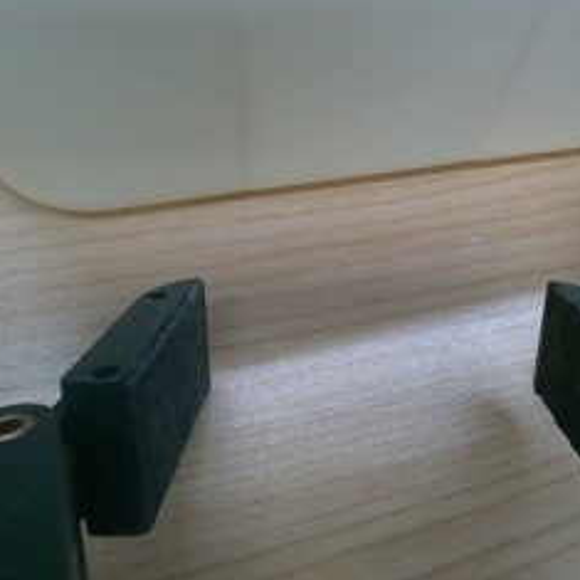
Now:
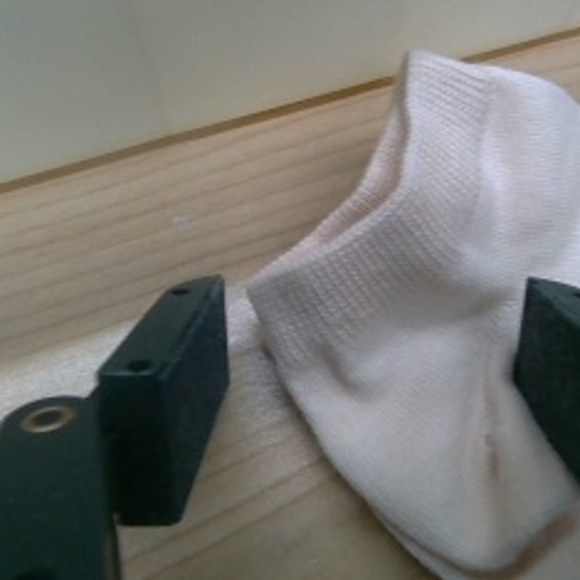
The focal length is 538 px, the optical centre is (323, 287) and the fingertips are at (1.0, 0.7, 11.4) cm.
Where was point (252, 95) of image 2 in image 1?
[552, 136]
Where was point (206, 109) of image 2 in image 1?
[510, 143]
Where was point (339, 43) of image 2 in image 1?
out of view
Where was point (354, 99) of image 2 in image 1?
out of view
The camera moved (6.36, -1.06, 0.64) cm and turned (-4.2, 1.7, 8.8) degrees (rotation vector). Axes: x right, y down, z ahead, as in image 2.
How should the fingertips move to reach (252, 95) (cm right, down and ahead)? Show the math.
In image 1: (552, 136)
Lens distortion: small
Corrected for the turn = (552, 136) rotated by (4.2, -1.7, -8.8) degrees = (510, 62)
Shift in x = 510 - 252 = 258 px
Pixels from centre = 510 - 323 = 187 px
Depth = (focal length · move right - pixels from centre · move ahead) / shift = (538 · 6.36 - 187 · 0.64) / 258 = (3421.68 - 119.68) / 258 = 3302 / 258 = 12.8 cm
Right of the camera = (x - centre x) · depth / focal length = (252 - 323) · 12.8 / 538 = -1.7 cm
Down from the camera = (y - centre y) · depth / focal length = (95 - 287) · 12.8 / 538 = -4.6 cm
Offset = (right, down, depth) - fingertips = (-1.7, -4.6, 12.8) - (1.0, 0.7, 11.4) = (-2.7, -5.3, 1.4) cm
Between the fingers? no
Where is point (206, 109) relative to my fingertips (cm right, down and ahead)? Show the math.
In image 1: (510, 143)
Lens distortion: small
Corrected for the turn = (510, 143) rotated by (4.2, -1.7, -8.8) degrees = (469, 75)
Shift in x = 469 - 206 = 263 px
Pixels from centre = 469 - 323 = 146 px
Depth = (focal length · move right - pixels from centre · move ahead) / shift = (538 · 6.36 - 146 · 0.64) / 263 = (3421.68 - 93.44) / 263 = 3328.24 / 263 = 12.7 cm
Right of the camera = (x - centre x) · depth / focal length = (206 - 323) · 12.7 / 538 = -2.8 cm
Down from the camera = (y - centre y) · depth / focal length = (109 - 287) · 12.7 / 538 = -4.2 cm
Offset = (right, down, depth) - fingertips = (-2.8, -4.2, 12.7) - (1.0, 0.7, 11.4) = (-3.8, -4.9, 1.3) cm
Between the fingers? no
